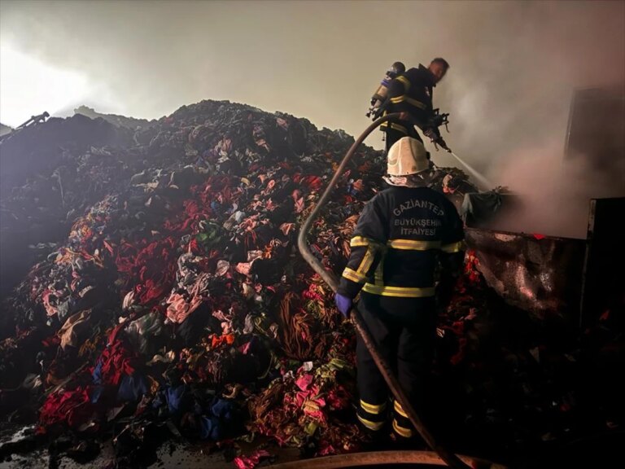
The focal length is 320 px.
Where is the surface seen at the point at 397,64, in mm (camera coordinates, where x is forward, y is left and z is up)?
(4469, -1176, 2346)

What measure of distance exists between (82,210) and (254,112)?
4994 mm

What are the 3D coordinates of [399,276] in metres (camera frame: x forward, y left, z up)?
(2.26, -0.60, -0.29)

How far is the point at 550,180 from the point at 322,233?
508cm

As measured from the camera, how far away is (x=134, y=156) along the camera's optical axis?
349 inches

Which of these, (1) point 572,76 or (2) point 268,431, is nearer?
(2) point 268,431

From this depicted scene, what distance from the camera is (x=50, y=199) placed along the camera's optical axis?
26.1 ft

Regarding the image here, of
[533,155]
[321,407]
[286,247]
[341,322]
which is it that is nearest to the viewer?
[321,407]

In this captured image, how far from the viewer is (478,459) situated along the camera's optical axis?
6.69 ft

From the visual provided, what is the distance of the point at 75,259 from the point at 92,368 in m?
2.39

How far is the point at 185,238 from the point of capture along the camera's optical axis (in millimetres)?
5613

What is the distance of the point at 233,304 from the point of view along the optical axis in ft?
13.9

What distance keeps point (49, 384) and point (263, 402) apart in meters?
2.89

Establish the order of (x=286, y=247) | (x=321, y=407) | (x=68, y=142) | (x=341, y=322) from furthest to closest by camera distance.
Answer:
(x=68, y=142) > (x=286, y=247) > (x=341, y=322) > (x=321, y=407)

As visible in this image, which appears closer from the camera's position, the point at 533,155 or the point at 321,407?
the point at 321,407

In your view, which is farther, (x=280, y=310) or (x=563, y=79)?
(x=563, y=79)

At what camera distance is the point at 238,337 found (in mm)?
3844

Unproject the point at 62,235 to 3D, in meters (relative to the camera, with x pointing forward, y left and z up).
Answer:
(7.10, 5.50, -0.03)

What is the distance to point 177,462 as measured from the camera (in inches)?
103

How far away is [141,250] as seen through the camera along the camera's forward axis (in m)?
5.60

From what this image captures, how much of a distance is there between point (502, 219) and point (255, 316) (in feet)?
12.7

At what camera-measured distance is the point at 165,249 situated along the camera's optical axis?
5496mm

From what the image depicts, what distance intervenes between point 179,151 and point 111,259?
4.29 metres
